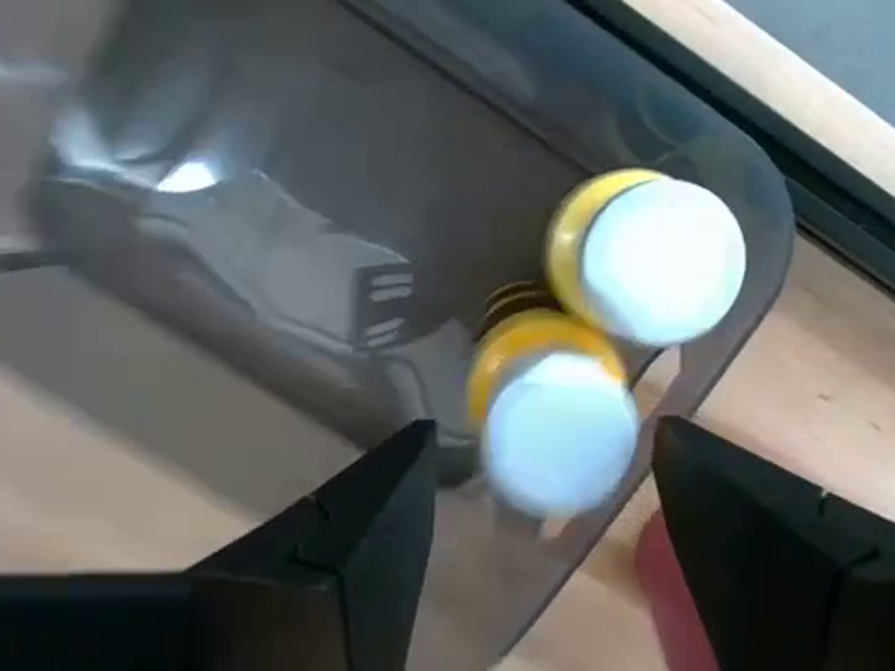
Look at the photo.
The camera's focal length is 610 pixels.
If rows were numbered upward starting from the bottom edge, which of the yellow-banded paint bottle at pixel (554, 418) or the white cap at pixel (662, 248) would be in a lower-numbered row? The yellow-banded paint bottle
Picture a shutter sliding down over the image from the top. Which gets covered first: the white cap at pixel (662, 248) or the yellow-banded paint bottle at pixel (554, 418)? The white cap
